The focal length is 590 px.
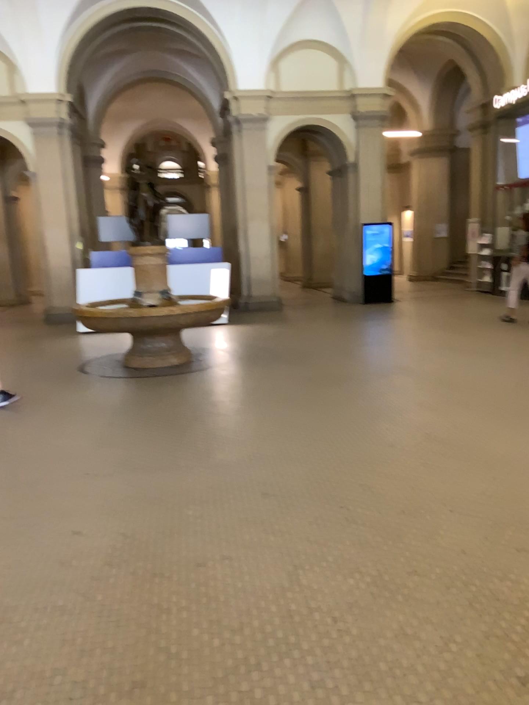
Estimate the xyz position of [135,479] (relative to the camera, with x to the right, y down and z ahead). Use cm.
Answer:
(-83, 82, 371)

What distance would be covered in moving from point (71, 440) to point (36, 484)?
83 cm

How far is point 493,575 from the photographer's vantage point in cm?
248

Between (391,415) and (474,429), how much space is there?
670 mm

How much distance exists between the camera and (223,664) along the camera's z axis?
2.05 m

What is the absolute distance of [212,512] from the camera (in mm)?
3211

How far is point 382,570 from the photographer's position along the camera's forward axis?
2.57 meters

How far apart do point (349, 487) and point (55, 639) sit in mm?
1807

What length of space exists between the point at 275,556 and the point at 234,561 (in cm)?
19

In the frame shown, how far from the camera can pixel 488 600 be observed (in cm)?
232

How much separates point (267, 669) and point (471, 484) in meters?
1.84

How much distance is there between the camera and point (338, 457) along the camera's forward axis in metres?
3.93

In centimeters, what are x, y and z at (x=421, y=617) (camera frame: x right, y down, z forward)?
(60, 102, 224)

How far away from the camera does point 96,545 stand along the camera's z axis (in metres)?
2.90

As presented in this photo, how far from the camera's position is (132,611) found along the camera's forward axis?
2363mm

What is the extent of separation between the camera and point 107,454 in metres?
4.18

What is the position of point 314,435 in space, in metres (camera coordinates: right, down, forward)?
(0.36, 0.64, 4.39)
